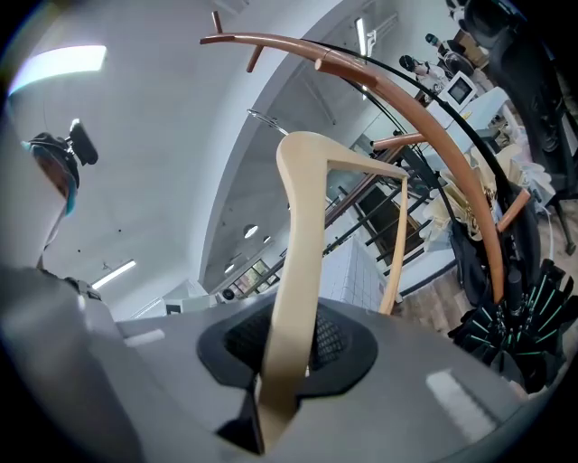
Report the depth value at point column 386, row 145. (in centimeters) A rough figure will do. 18
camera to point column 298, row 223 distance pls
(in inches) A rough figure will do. 4
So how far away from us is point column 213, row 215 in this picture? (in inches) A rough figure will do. 72
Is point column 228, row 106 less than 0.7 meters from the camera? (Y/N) N
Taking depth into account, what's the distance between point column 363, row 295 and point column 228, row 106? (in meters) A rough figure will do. 1.95
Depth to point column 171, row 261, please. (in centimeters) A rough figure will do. 298
